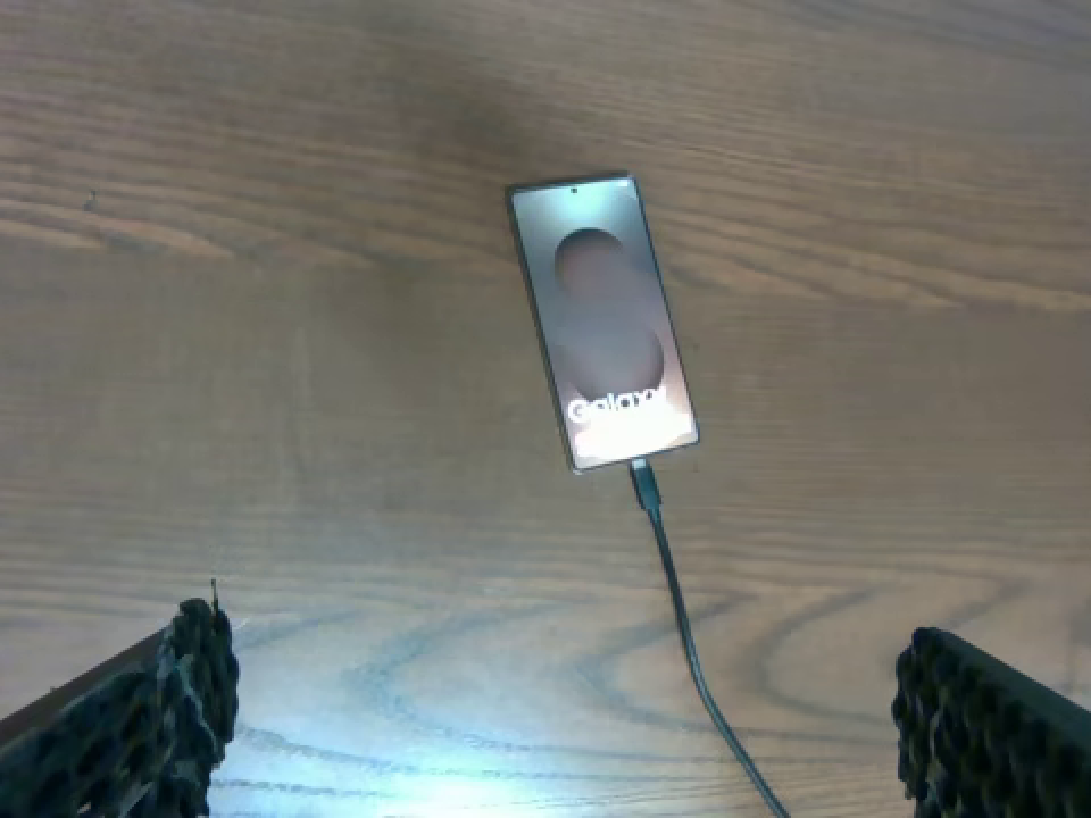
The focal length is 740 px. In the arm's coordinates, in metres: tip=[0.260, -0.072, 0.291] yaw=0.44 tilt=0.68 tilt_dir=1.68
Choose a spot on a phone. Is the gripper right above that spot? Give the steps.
Phone: pixel (580, 226)
Spot straight below the gripper: (427, 577)
Error right in the image ~ 0.076 m
Error up in the image ~ 0.196 m
Image right, in the arm's axes = (cos(yaw), sin(yaw)) = (cos(0.44), sin(0.44)) = (0.905, 0.426)
Image up, in the arm's axes = (-sin(yaw), cos(yaw)) = (-0.426, 0.905)
Move = error right * image right + error up * image up = 0.076 * (0.905, 0.426) + 0.196 * (-0.426, 0.905) = (-0.015, 0.210) m
Goal = tip + move = (0.260, -0.072) + (-0.015, 0.210) = (0.245, 0.138) m
Distance to move = sqrt((-0.015)**2 + 0.210**2) = 0.211 m
Lined up (within 0.02 m)? 0.211 >= 0.02, so no
